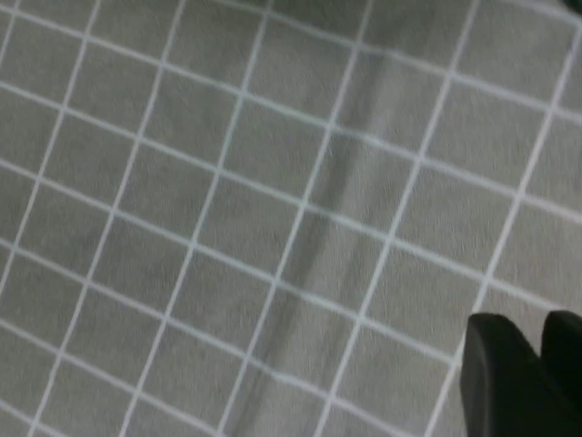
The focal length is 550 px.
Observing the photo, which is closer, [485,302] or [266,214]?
[485,302]

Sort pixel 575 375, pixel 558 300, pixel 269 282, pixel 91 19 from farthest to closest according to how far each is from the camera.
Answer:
1. pixel 91 19
2. pixel 269 282
3. pixel 558 300
4. pixel 575 375

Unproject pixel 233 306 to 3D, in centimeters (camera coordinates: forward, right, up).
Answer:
(28.5, -3.0, -4.6)

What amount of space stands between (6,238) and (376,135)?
8.42 inches

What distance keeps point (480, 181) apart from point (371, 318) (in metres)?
0.085

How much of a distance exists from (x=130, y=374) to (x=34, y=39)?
0.638ft

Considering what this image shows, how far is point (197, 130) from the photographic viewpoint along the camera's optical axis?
11.58 inches

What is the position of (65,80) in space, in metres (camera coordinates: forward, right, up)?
(0.312, -0.126, 0.077)

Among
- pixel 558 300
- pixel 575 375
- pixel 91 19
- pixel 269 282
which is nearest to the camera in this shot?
pixel 575 375

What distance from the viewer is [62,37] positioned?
31.4 cm

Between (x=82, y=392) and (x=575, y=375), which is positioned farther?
(x=82, y=392)

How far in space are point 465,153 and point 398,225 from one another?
0.154 feet

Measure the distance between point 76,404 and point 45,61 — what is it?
0.191 m

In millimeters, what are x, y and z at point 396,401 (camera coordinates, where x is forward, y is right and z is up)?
(266, 51, -89)

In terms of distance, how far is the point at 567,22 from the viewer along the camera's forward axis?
0.843 feet

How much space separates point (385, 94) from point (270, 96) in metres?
0.059

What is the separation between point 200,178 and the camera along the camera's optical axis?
0.292 meters

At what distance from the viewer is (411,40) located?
0.893ft

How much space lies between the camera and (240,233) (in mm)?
286

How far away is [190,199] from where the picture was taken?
0.961 feet

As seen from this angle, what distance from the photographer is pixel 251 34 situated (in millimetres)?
291

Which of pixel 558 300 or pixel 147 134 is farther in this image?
pixel 147 134

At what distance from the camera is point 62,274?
0.306 meters
